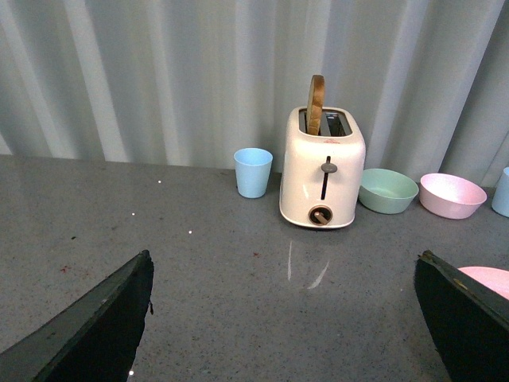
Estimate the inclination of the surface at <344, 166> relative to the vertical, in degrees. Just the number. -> 8
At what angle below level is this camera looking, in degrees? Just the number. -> 31
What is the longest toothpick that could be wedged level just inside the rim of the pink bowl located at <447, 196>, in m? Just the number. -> 0.119
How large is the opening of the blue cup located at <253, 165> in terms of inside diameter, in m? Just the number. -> 0.073
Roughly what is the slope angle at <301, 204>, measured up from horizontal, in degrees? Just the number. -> 90
